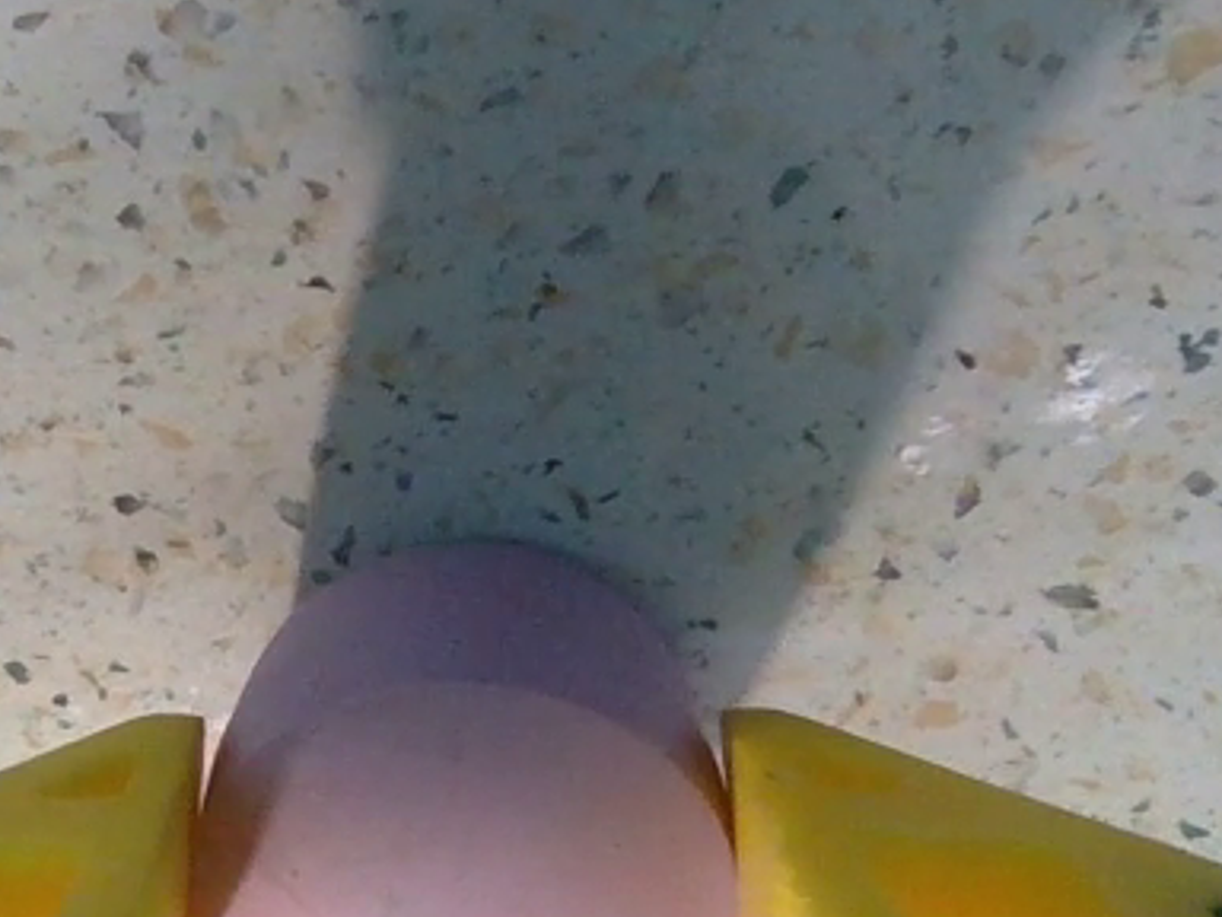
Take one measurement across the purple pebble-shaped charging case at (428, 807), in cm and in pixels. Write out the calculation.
Real size ≈ 3.5 cm
Edges: (205, 807), (727, 807)
Apparent size = 727 - 205 = 522 px
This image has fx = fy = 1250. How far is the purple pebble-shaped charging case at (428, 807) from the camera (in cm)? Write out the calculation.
Depth = focal length × real size / apparent size = 1250 × 3.5 / 522 = 8.4 cm
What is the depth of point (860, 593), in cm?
10.4
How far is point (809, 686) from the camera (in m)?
0.108
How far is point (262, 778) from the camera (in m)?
0.085
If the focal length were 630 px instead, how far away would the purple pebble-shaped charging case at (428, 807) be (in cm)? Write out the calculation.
Depth = focal length × real size / apparent size = 630 × 3.5 / 522 = 4.2 cm
